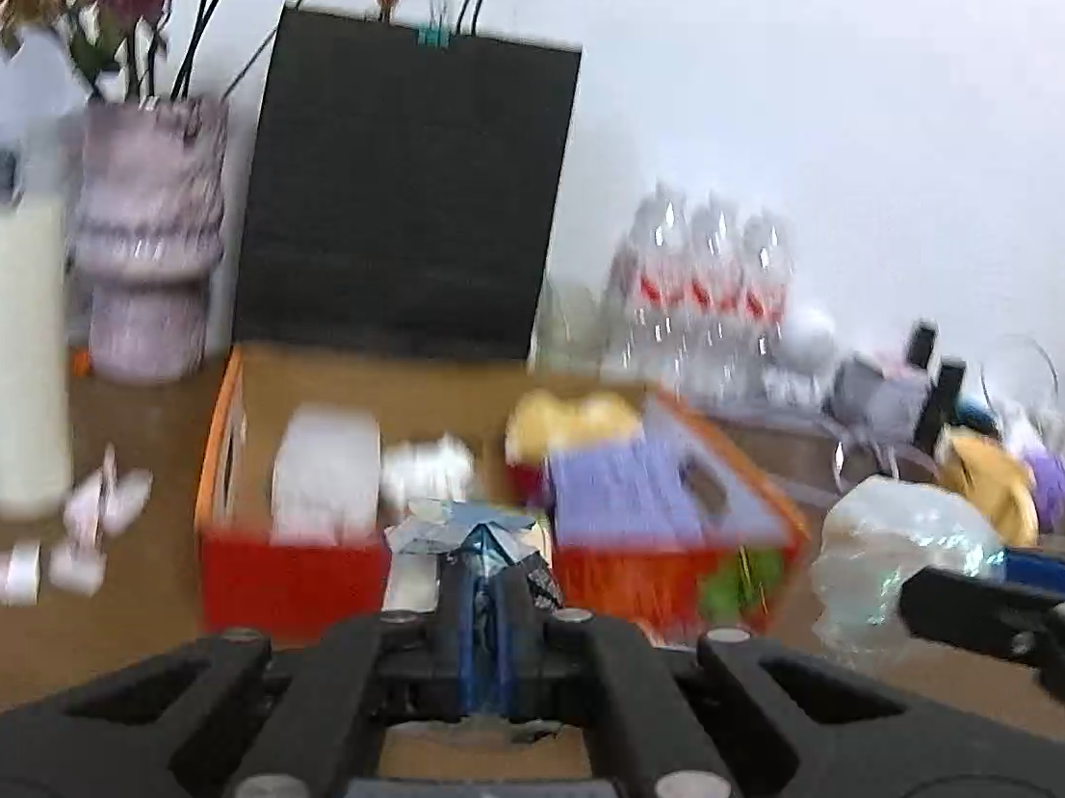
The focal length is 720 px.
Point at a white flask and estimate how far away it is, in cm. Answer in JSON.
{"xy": [17, 357], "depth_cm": 34.1}
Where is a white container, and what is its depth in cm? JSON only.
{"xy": [325, 473], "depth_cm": 42.7}
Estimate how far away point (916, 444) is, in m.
0.800
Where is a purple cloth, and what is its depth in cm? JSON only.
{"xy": [627, 496], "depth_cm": 45.9}
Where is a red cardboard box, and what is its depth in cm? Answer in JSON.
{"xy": [297, 583], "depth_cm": 31.5}
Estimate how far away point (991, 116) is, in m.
0.718
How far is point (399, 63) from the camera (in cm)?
52.7
